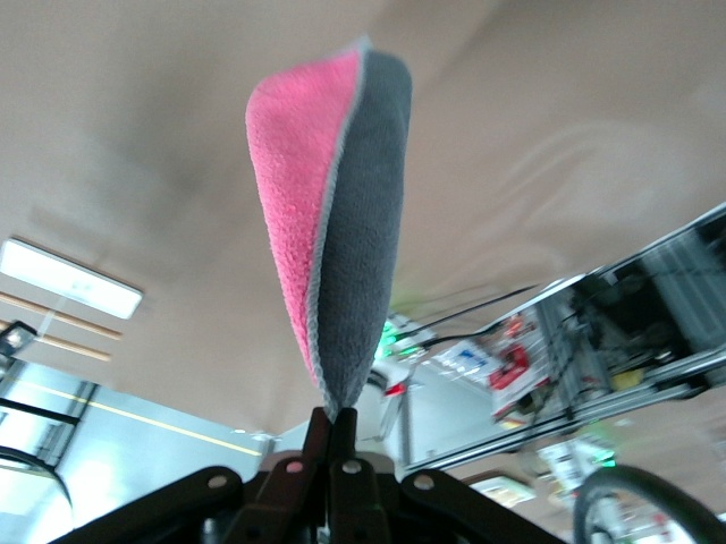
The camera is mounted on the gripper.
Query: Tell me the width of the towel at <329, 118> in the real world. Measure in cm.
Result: 5.3 centimetres
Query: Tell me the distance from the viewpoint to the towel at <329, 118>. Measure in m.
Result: It's roughly 0.188 metres from the lens.
